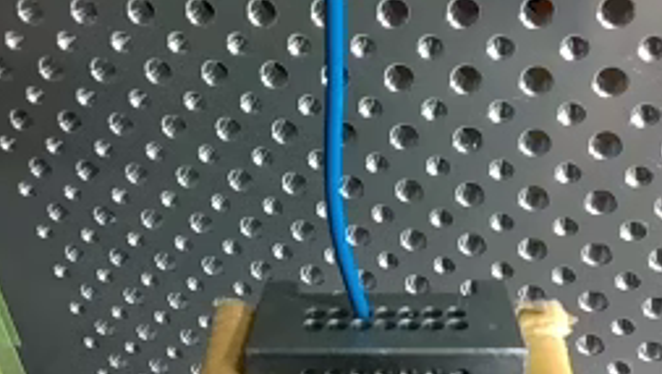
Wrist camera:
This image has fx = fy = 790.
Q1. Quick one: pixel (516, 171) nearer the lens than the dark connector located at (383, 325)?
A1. nope

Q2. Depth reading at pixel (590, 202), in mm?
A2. 240

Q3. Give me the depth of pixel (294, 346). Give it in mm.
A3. 117

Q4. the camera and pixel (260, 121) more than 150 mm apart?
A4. yep

